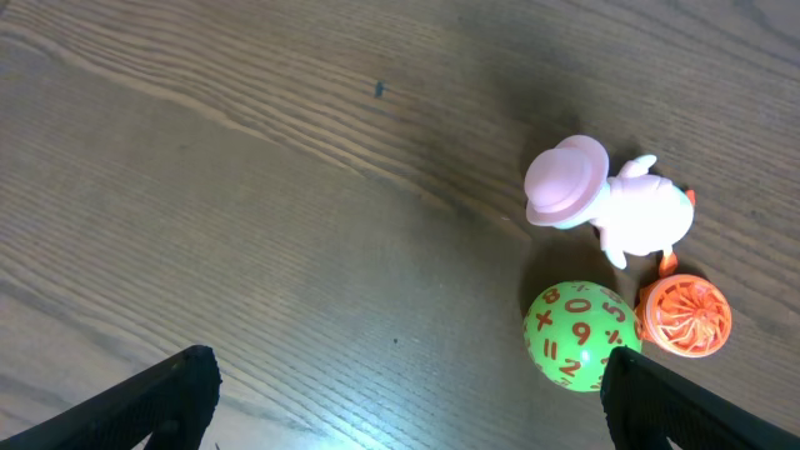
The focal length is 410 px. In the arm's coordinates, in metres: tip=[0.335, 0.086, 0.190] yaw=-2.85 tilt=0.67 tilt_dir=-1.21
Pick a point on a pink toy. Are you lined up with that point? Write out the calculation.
Pink toy: pixel (638, 208)
Spot straight below the gripper: (414, 332)
Offset right in the picture ≈ 0.143 m
Offset up in the picture ≈ 0.080 m
Picture right, in the arm's axes = (cos(yaw), sin(yaw)) = (cos(-2.85), sin(-2.85)) = (-0.958, -0.287)
Picture up, in the arm's axes = (-sin(yaw), cos(yaw)) = (0.287, -0.958)
Move = offset right × picture right + offset up × picture up = 0.143 × (-0.958, -0.287) + 0.080 × (0.287, -0.958) = (-0.114, -0.118) m
Goal = tip + move = (0.335, 0.086) + (-0.114, -0.118) = (0.221, -0.032) m
Length of the move = √((-0.114)² + (-0.118)²) = 0.164 m
Lined up (within 0.02 m)? 0.164 ≥ 0.02, so no
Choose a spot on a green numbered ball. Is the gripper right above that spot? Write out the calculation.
Green numbered ball: pixel (579, 319)
Spot straight below the gripper: (414, 332)
Offset right in the picture ≈ 0.093 m
Offset up in the picture ≈ 0.011 m
Picture right, in the arm's axes = (cos(yaw), sin(yaw)) = (cos(-2.85), sin(-2.85)) = (-0.958, -0.287)
Picture up, in the arm's axes = (-sin(yaw), cos(yaw)) = (0.287, -0.958)
Move = offset right × picture right + offset up × picture up = 0.093 × (-0.958, -0.287) + 0.011 × (0.287, -0.958) = (-0.086, -0.037) m
Goal = tip + move = (0.335, 0.086) + (-0.086, -0.037) = (0.249, 0.049) m
Length of the move = √((-0.086)² + (-0.037)²) = 0.094 m
Lined up (within 0.02 m)? 0.094 ≥ 0.02, so no
